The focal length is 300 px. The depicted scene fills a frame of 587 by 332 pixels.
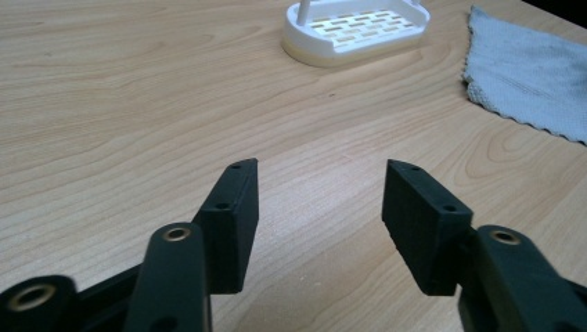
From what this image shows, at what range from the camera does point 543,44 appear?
0.36 m

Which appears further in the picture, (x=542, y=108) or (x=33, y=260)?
(x=542, y=108)

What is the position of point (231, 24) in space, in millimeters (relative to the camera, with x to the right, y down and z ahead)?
(-59, -136, 285)

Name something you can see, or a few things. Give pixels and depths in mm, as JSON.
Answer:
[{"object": "rack", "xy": [356, 31], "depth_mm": 288}]

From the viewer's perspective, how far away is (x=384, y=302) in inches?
5.46

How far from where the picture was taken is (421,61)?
295 millimetres

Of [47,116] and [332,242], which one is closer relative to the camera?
[332,242]

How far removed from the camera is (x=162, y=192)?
15.7 cm

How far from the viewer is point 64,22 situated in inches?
9.63

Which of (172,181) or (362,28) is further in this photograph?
(362,28)

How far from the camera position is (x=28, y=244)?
130mm

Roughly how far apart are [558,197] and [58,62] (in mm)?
358

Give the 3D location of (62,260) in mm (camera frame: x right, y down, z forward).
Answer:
(-99, 41, 128)

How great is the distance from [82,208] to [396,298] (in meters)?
0.16

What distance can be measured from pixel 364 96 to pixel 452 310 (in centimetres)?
16.1

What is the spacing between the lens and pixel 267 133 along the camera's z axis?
0.648 ft

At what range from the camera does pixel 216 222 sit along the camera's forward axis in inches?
2.84

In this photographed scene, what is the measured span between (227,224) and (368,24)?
293mm
